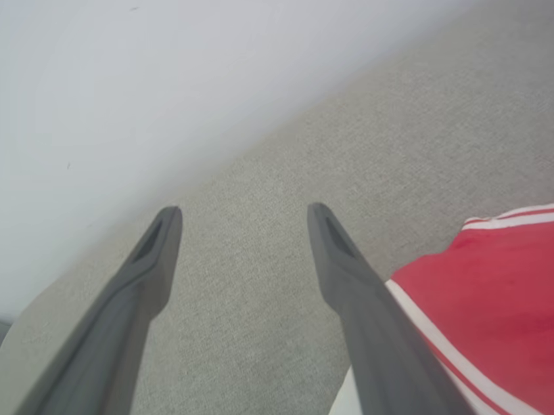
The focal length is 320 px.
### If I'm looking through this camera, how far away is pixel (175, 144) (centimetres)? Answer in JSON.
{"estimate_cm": 50}

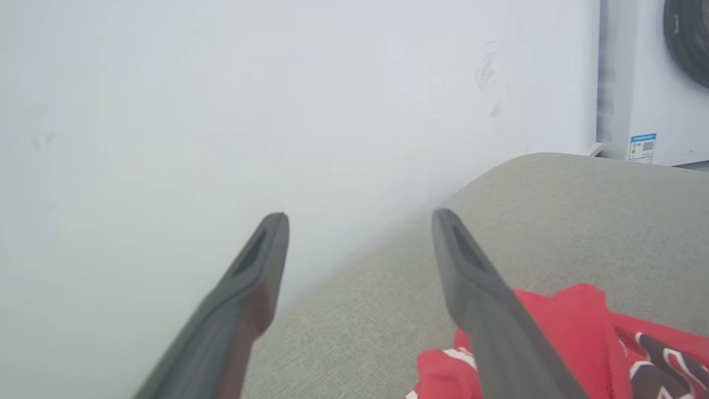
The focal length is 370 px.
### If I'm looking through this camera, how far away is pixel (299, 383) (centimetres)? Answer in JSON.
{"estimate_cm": 32}

